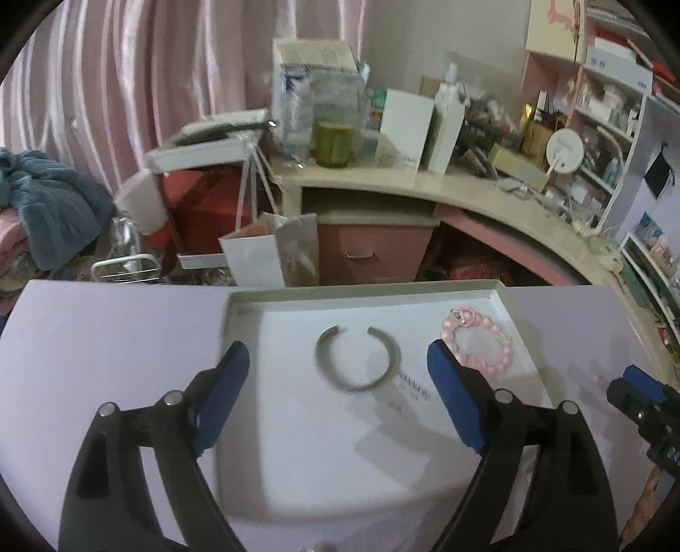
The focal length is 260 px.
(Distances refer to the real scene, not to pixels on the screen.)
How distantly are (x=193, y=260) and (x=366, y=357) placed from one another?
1.605ft

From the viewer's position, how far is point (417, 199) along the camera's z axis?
2.124 feet

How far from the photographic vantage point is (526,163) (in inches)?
24.31

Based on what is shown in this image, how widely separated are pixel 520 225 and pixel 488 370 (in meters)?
0.452

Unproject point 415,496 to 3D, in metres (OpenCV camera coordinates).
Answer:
(0.056, 0.160, 0.135)

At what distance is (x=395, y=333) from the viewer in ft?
0.778

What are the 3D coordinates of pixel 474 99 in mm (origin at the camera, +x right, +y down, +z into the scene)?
(433, -572, 606)

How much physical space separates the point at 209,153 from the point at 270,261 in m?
0.233

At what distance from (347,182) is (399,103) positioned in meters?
0.229

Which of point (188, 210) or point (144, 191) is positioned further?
point (188, 210)

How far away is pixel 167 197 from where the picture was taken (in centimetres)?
42.8

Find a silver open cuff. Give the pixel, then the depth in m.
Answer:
(357, 387), 0.196 m

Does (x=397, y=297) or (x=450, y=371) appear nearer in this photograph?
(x=450, y=371)

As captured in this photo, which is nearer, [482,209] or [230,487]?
[230,487]

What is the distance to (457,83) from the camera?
0.602 m

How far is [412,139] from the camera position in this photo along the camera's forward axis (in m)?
0.526

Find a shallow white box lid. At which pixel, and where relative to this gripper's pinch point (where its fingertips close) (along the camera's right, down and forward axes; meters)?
(361, 295), offset (0.022, -0.018, 0.119)

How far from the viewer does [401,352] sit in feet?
0.736

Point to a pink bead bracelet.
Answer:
(505, 359)

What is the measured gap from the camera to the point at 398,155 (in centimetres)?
55.7
